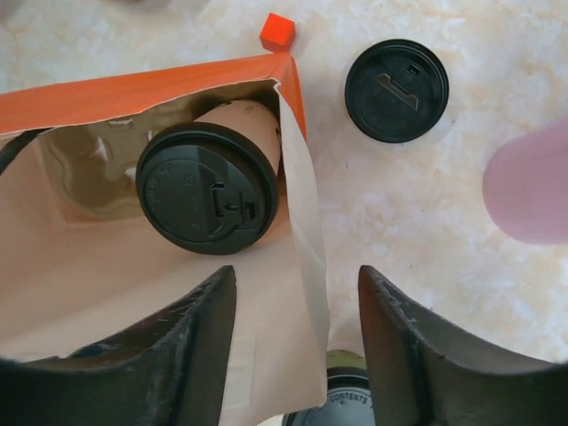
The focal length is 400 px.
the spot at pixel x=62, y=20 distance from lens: 41.1 centimeters
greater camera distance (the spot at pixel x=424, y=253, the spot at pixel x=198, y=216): the spot at pixel x=424, y=253
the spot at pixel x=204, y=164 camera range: 23.1 centimeters
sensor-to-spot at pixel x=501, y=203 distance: 33.9 centimeters
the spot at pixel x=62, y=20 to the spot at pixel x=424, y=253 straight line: 42.6 centimeters
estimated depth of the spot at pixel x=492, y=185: 34.8 centimeters
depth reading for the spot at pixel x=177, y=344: 8.0 centimeters
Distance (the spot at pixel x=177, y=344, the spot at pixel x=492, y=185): 34.5 centimeters
